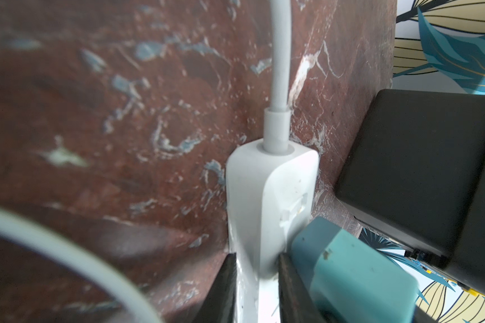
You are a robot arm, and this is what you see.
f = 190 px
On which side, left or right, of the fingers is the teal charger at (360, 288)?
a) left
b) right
b

